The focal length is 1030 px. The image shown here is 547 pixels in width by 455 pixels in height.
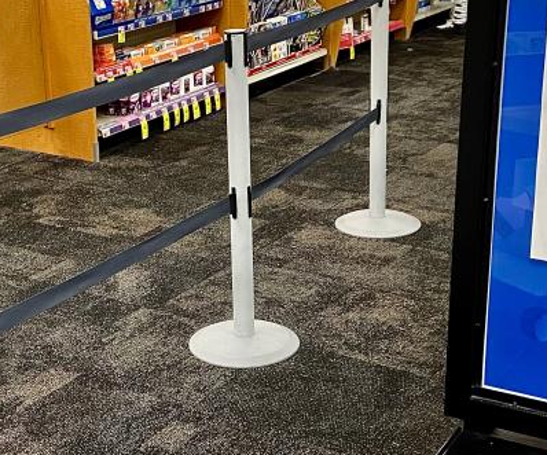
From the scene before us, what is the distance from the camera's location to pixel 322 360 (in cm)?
317

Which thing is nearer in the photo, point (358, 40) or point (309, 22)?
point (309, 22)

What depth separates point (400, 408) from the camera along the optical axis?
2.89m

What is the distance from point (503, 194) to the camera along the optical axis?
1.51 m

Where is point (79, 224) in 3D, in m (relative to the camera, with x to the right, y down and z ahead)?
(-0.83, -0.01, 4.36)

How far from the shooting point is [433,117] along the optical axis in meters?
6.12

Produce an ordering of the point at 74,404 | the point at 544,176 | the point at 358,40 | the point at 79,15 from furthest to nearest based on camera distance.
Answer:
the point at 358,40 → the point at 79,15 → the point at 74,404 → the point at 544,176

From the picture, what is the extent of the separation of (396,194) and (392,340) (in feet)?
5.10

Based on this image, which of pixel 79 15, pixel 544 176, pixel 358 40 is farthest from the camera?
pixel 358 40

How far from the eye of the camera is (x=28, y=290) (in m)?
3.69

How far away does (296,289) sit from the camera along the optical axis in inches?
146

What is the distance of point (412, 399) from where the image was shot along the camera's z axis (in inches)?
116

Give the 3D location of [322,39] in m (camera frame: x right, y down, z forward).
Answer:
(0.35, -1.35, 7.39)

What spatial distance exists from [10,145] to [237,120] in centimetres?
289

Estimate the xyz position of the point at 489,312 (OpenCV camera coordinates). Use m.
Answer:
(0.33, 0.13, 1.58)

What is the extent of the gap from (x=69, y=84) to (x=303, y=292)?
2.14m

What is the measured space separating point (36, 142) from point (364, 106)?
204cm

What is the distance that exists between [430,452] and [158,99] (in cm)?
337

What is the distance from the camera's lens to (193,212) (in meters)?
4.51

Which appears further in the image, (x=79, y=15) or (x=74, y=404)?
(x=79, y=15)

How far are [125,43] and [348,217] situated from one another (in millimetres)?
2056

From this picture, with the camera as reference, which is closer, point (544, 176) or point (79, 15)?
point (544, 176)

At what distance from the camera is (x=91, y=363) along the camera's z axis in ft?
10.4
